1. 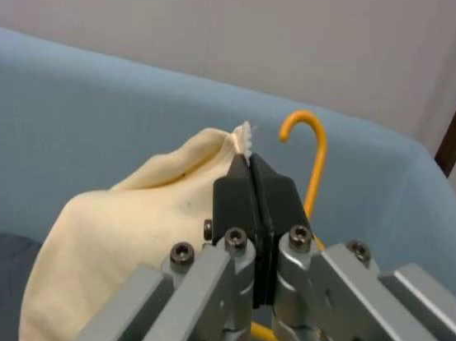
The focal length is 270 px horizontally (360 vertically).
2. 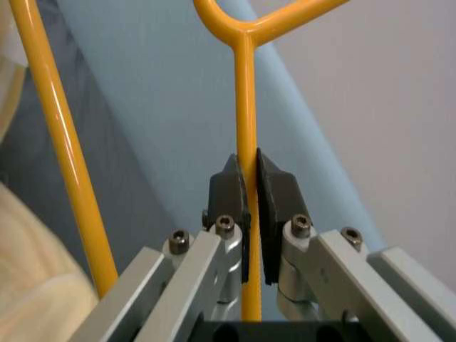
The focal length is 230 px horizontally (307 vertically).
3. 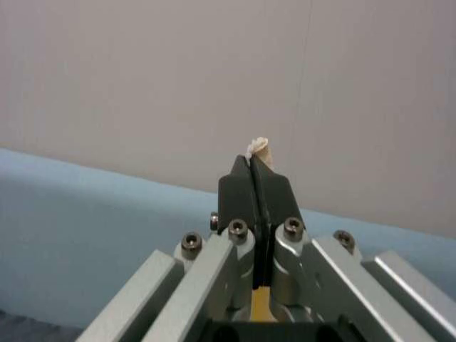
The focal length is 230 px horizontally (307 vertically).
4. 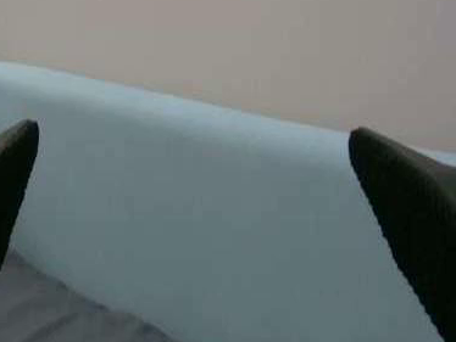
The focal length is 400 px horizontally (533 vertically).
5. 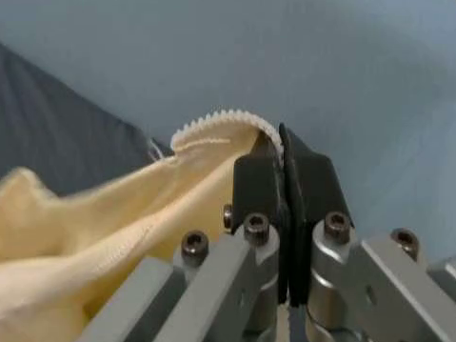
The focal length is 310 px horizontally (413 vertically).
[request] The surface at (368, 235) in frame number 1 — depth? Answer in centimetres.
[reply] 74.2 cm
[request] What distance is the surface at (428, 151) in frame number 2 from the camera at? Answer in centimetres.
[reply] 54.3 cm
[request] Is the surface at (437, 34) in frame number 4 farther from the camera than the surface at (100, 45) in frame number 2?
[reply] yes
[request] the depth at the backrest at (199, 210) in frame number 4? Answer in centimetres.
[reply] 80.2 cm
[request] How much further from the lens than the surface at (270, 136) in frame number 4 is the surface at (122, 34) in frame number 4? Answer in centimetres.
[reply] 21.1 cm
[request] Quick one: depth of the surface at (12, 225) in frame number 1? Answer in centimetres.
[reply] 68.0 cm
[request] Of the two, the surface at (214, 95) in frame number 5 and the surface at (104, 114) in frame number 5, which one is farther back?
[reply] the surface at (104, 114) in frame number 5
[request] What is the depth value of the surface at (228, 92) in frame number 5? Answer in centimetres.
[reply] 50.9 cm
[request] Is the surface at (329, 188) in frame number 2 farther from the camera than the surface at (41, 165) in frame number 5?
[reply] no
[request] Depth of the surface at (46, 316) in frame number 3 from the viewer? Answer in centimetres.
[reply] 76.0 cm
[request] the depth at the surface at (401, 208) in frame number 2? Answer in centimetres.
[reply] 56.9 cm
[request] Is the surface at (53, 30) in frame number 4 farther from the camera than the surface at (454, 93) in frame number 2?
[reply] yes
